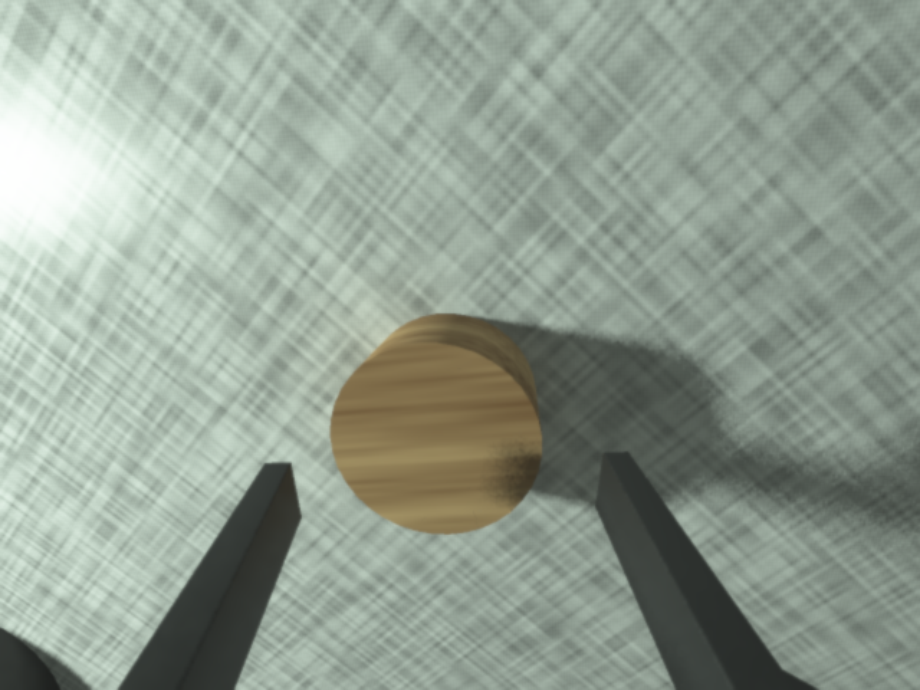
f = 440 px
Operator: Left of the end effector or right of it, where's pixel <23, 591>?
A: right B: left
Robot: B
Operator: What's the forward offset of the cylinder from the fingertips along the tool axis?
Robot: 2.0 centimetres
Operator: How far should you strafe to line up with the cylinder?
Robot: left by 0.2 centimetres
Operator: Which way, and how far, should the hand shift sideways to be centered on pixel <627, 325>?
A: right by 5.2 centimetres B: left by 5.2 centimetres
Robot: A
Operator: How far would the fingers have to move in a straight line to touch pixel <477, 355>?
A: 8.1 centimetres B: 3.0 centimetres C: 4.9 centimetres
Robot: B
